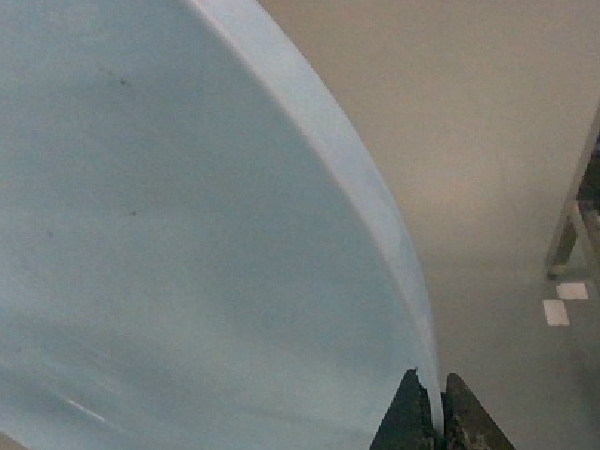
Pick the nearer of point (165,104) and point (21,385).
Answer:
point (165,104)
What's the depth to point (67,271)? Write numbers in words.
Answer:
one hundred fifty-six millimetres
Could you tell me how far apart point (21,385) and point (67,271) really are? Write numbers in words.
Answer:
fifty-seven millimetres
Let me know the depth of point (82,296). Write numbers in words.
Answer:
one hundred sixty-one millimetres
